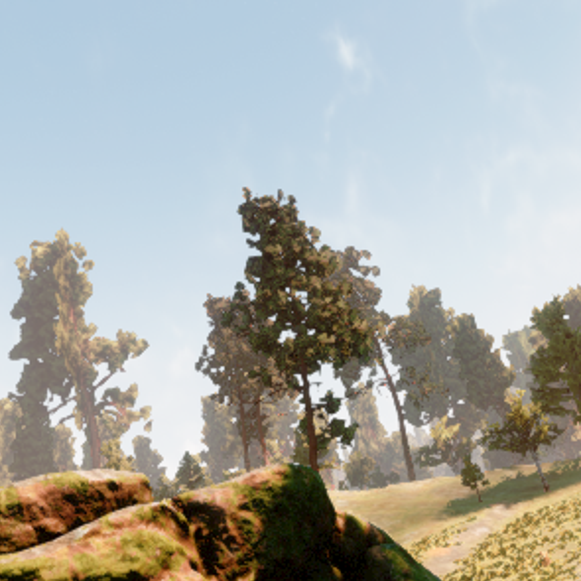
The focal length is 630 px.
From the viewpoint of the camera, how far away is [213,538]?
600 centimetres

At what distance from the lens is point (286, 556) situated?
629cm

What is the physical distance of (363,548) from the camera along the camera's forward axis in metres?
7.57

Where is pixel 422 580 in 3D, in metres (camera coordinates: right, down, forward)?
(1.57, 3.44, 6.89)

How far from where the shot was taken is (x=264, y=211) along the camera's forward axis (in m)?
40.3

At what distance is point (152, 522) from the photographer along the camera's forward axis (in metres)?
5.51

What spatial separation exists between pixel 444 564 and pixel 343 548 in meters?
27.3

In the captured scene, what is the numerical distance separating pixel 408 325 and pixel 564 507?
45.7m

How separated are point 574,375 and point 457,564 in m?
20.4

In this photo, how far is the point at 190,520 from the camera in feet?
20.1

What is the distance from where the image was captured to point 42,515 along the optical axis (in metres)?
5.80

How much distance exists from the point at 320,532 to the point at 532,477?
4849 cm

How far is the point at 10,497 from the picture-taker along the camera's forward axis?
19.0 feet

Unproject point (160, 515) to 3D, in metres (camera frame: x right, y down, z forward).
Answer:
(-1.19, 2.09, 5.60)

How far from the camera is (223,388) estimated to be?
2790 inches

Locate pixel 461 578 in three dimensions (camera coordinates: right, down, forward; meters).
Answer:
(8.42, 14.09, 28.37)
